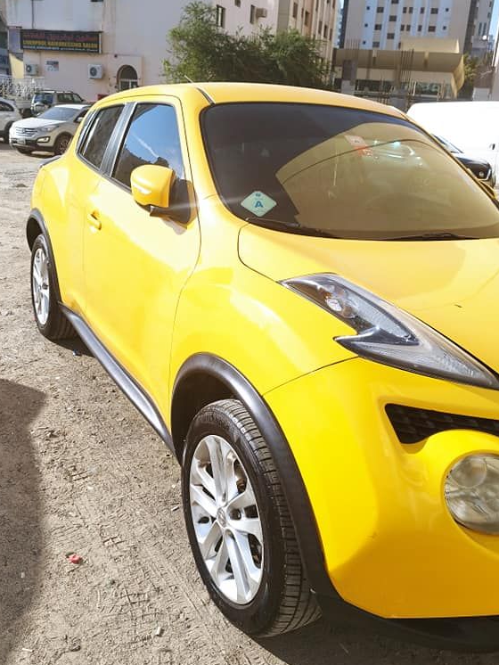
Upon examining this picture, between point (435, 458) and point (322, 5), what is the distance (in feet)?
231

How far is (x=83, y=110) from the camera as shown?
787 inches

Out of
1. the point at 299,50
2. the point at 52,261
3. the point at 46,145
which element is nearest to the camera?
the point at 52,261

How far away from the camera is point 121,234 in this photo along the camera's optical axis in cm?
285

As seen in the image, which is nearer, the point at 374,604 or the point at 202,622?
the point at 374,604

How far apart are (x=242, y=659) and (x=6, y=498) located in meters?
1.29

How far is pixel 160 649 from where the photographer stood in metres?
2.06

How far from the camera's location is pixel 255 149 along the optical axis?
269 centimetres

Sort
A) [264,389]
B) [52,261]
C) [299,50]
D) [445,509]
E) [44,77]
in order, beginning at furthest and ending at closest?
1. [44,77]
2. [299,50]
3. [52,261]
4. [264,389]
5. [445,509]

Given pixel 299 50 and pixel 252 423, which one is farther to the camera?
pixel 299 50

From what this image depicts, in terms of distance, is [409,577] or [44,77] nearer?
[409,577]

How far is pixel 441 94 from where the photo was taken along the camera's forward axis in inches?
2642

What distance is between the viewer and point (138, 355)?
2706mm

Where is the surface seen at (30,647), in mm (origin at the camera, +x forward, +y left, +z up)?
(2031, 693, -996)

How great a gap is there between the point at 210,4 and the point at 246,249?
132 feet

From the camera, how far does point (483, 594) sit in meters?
1.55

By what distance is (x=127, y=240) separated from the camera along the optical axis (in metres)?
2.78

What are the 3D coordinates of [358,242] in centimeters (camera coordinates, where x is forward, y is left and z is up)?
(233, -40, 33)

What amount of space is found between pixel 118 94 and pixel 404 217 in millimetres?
2082

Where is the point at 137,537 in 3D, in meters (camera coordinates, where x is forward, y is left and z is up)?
(2.58, 0.45, -0.82)

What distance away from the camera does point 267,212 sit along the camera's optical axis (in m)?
2.44

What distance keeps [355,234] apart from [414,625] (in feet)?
4.52

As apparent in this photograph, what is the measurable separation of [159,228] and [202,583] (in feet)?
4.53
